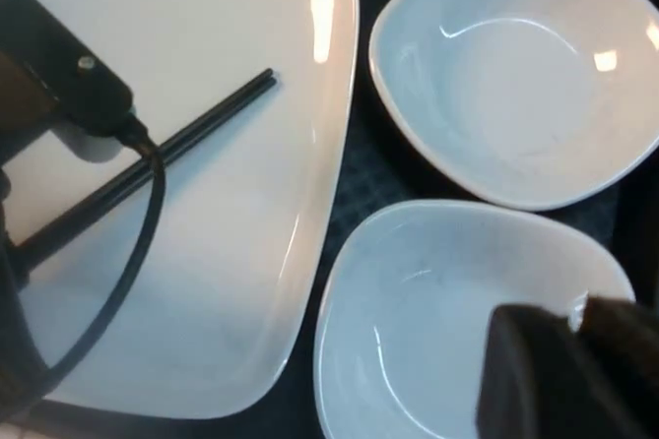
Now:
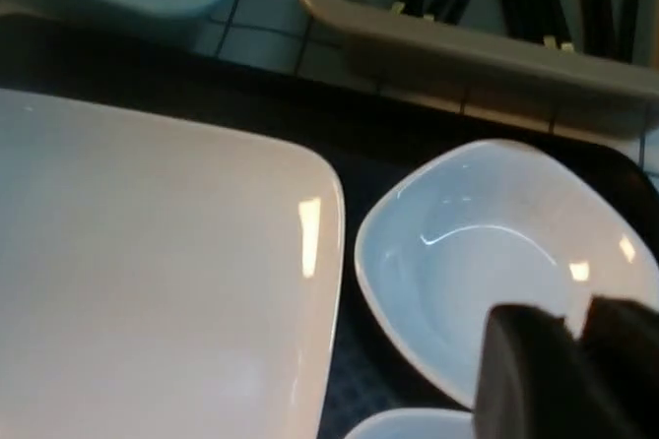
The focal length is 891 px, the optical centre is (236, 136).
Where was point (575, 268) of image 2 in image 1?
[600, 58]
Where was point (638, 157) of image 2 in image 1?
out of view
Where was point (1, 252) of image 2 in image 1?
hidden
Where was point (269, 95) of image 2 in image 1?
out of view
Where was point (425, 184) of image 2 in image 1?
out of view
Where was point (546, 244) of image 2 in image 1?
[571, 36]
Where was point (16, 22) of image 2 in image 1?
out of view
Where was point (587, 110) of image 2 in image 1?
out of view
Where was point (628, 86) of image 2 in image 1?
out of view
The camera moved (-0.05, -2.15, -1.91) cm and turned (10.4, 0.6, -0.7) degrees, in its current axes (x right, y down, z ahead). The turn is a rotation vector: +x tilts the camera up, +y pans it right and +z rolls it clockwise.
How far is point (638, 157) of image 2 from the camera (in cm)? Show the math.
Same point in image 1: out of view, so can't triangulate
Depth ≈ 48.8 cm
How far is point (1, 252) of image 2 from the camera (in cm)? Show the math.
Same point in image 1: hidden, so can't triangulate
Depth ≈ 46.2 cm
